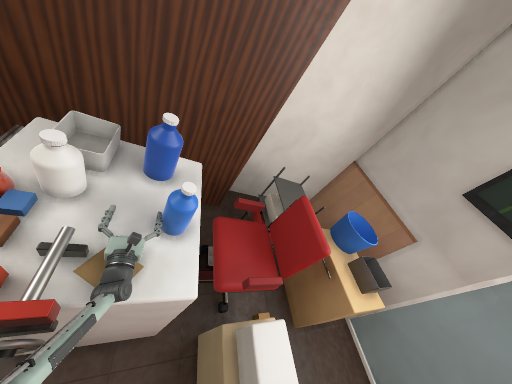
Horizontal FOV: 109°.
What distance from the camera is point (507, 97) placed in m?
1.27

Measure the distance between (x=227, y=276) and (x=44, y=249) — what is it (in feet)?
2.49

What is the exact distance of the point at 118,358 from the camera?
968 mm

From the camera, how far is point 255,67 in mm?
1013

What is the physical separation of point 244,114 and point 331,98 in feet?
2.69

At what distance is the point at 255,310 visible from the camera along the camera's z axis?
4.830 ft

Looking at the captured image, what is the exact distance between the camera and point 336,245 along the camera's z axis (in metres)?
1.51

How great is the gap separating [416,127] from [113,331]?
257.0 cm

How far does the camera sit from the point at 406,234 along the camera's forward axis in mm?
1579

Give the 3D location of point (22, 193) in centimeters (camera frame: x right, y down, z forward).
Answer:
(-62.3, 0.4, 48.7)

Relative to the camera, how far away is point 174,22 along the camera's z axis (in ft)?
2.71

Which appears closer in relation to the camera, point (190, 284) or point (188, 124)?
point (190, 284)

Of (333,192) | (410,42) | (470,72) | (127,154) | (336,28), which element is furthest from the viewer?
(333,192)

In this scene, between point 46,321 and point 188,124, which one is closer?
point 46,321

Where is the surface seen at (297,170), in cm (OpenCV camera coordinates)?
(48.4, -25.1, 212.8)

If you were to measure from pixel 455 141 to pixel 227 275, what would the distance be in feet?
6.53

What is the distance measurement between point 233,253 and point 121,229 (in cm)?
67.4

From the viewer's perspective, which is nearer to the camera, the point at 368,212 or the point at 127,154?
the point at 127,154

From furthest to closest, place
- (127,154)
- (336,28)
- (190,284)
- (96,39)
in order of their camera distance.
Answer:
(336,28) > (96,39) > (127,154) > (190,284)

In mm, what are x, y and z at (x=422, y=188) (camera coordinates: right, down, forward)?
(1427, -30, 1564)

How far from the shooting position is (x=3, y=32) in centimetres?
76.6

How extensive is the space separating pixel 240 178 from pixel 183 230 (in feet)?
4.79

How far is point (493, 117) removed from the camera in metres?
1.30
